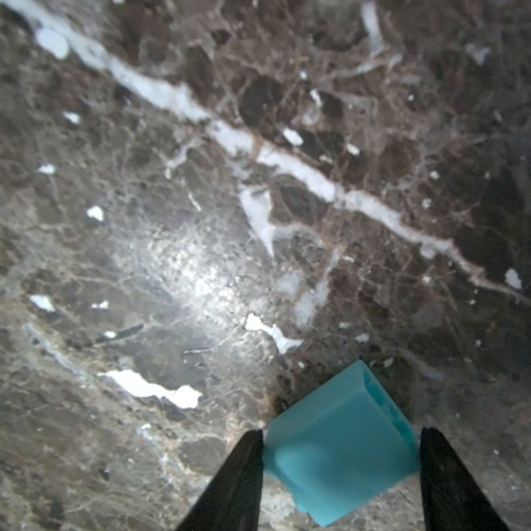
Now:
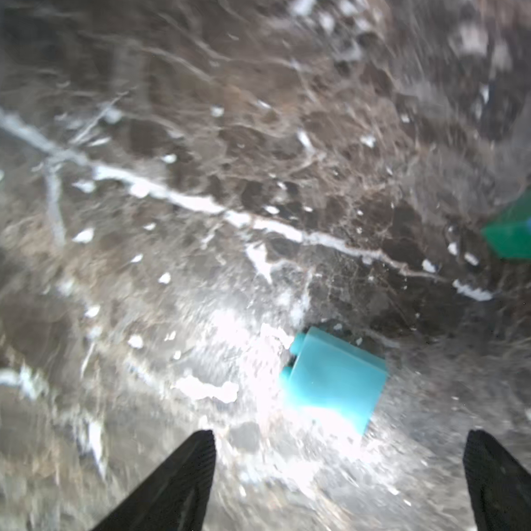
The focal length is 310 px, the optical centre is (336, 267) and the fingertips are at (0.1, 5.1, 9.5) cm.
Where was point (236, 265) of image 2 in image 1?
[219, 217]
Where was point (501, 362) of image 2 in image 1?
out of view
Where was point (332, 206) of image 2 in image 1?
[393, 153]
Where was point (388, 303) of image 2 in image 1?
[441, 319]
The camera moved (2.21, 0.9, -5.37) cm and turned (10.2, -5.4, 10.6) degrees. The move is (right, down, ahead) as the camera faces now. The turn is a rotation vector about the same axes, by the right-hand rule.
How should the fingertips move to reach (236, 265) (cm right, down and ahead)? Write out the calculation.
In image 1: (219, 217)
Lens distortion: small
With the camera's turn undone = (219, 217) rotated by (-10.2, 5.4, -10.6) degrees = (250, 292)
Disparity in y = 292 - 265 = 27 px
Pixels from centre = 292 - 267 = 25 px
Depth = (focal length * move down - pixels from centre * move ahead) / disparity = (310 * 0.9 - 25 * (-5.37)) / 27 = (279 - (-134.25)) / 27 = 413.25 / 27 = 15.3 cm
Right of the camera = (x - centre x) * depth / focal length = (236 - 336) * 15.3 / 310 = -4.9 cm
Down from the camera = (y - centre y) * depth / focal length = (265 - 267) * 15.3 / 310 = -0.1 cm
From the fingertips = (right, down, depth) - fingertips = (-4.9, -0.1, 15.3) - (0.1, 5.1, 9.5) = (-5.0, -5.2, 5.8) cm
Between the fingers? no
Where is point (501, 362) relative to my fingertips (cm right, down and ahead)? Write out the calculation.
In image 1: out of view, so can't triangulate
Depth by eye ~ 14.3 cm
Right of the camera ~ 7.6 cm
Down from the camera ~ 4.1 cm
From the fingertips = (right, down, depth) - fingertips = (7.6, 4.1, 14.3) - (0.1, 5.1, 9.5) = (7.5, -1.0, 4.8) cm
Between the fingers? no
